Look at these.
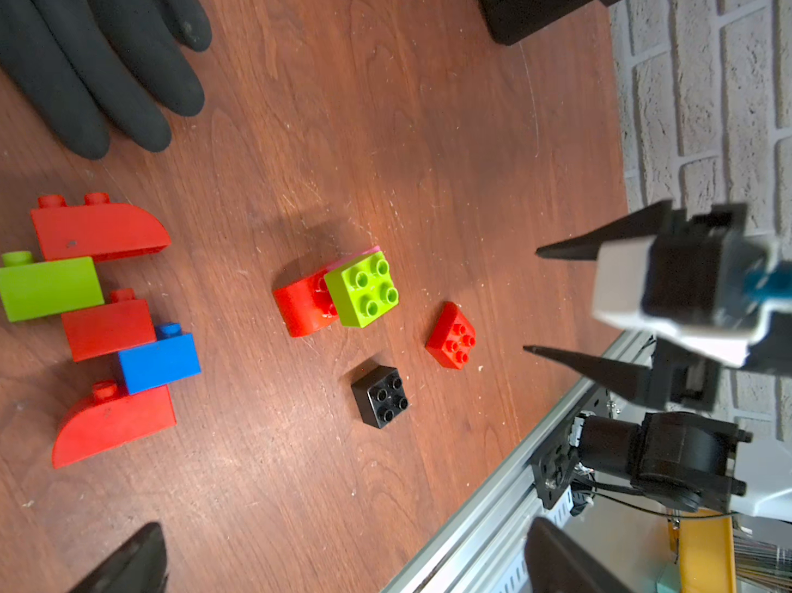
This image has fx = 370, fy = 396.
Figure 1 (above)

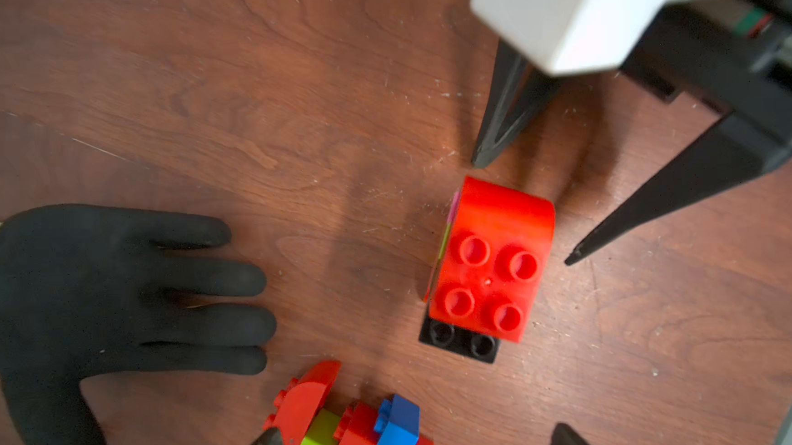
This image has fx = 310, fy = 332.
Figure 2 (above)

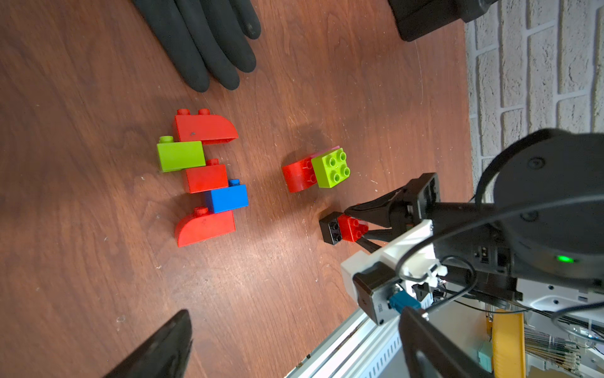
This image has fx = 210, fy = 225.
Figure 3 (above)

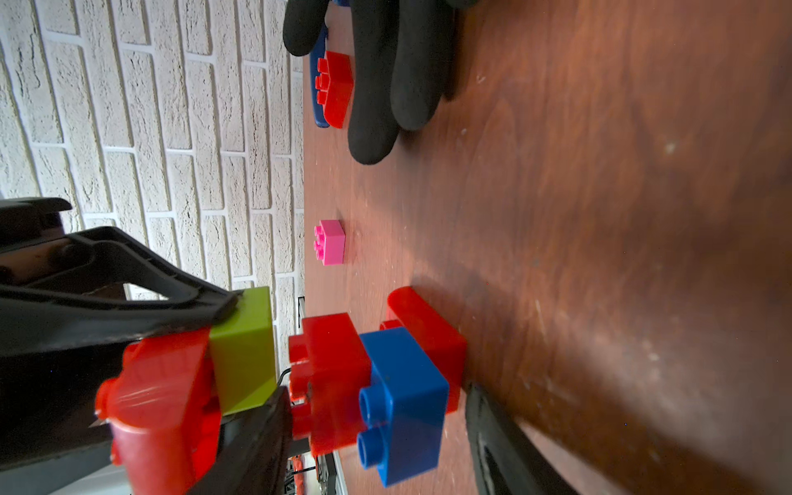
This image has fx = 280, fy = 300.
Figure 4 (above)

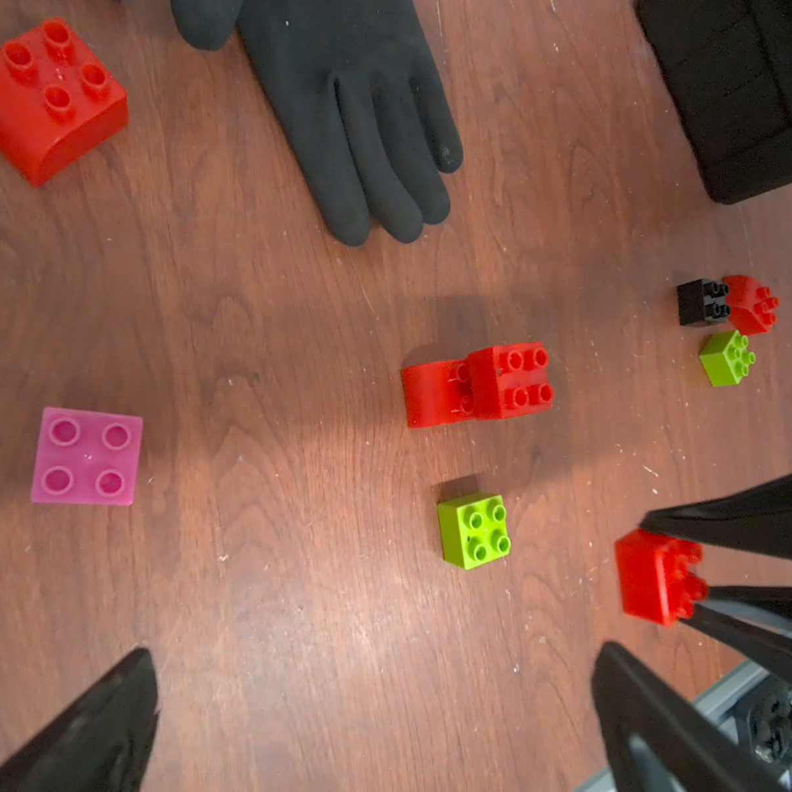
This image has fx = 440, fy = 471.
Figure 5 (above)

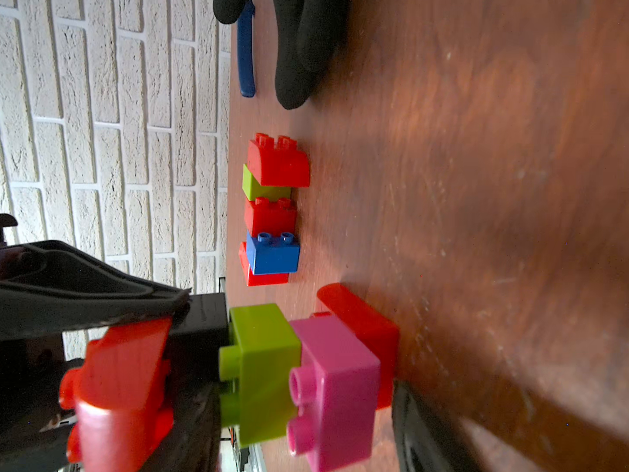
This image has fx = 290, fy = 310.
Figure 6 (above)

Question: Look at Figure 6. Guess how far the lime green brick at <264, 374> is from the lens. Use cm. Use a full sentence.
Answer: The lime green brick at <264, 374> sits 9.2 cm from the camera.

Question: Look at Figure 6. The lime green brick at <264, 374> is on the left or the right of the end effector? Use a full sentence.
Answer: To bring the tool in line with the lime green brick at <264, 374>, nudge it left.

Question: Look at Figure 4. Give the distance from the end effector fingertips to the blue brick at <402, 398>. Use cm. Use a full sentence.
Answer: From the fingertips, the distance to the blue brick at <402, 398> comes to 2.0 cm.

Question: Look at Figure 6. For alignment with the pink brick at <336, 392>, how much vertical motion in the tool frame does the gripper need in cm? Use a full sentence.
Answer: In the eye-in-hand camera, the up/down gap between the gripper's aim and the pink brick at <336, 392> is 1.4 cm up.

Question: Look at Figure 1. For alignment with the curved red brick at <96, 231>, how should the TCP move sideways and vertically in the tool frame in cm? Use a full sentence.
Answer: To point right at the curved red brick at <96, 231>, I need to shift 10.6 cm left and 5.0 cm up.

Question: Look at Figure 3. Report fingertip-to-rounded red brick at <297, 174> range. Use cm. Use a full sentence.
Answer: Distance from the claw tips to the rounded red brick at <297, 174> is estimated at 16.8 cm.

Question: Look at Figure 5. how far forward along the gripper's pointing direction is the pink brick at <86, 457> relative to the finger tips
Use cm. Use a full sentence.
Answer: Along the gripper's pointing direction, the pink brick at <86, 457> lies ahead of the fingertips by 7.5 cm.

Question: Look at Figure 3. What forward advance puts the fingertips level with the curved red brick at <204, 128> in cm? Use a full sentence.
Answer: The approach depth from the fingertips to the curved red brick at <204, 128> is about 11.7 cm.

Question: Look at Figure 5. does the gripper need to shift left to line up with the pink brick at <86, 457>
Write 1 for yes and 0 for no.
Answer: 1

